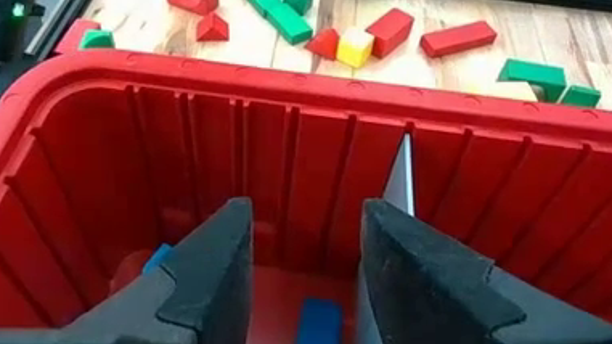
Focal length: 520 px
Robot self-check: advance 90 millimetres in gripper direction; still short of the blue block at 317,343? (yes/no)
yes
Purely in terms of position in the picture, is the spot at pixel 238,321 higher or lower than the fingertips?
lower
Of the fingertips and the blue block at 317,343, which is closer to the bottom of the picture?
the blue block at 317,343
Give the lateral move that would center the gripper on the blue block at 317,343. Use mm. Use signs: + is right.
+30
